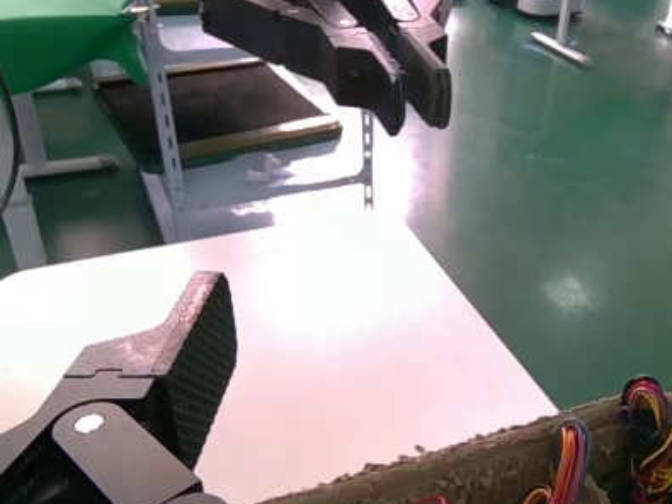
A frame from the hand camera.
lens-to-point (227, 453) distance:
77.4 cm
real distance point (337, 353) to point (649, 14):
403.0 cm
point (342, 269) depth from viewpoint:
103.5 cm
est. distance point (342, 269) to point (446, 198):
155.0 cm
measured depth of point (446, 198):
252.6 cm
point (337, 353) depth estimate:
89.8 cm
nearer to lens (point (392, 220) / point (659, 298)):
Point (392, 220)
